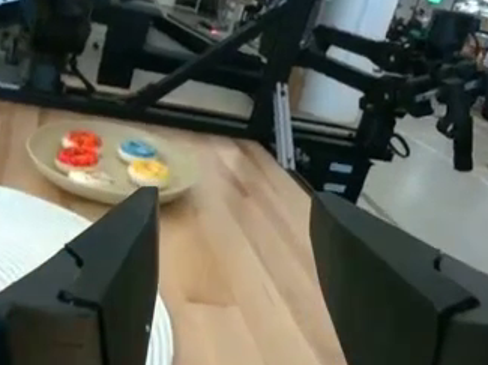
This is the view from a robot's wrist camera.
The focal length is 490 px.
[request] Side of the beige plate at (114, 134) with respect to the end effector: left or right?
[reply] Going by the photo, left.
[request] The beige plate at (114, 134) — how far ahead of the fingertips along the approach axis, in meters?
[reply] 0.393 m forward.
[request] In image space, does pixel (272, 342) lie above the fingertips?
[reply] No.
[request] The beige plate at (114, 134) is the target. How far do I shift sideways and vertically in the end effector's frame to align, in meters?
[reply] The gripper should go 0.101 m left and 0.132 m down.
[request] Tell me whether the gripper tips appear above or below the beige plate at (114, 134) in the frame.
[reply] In the frame, the gripper tips are below the beige plate at (114, 134).
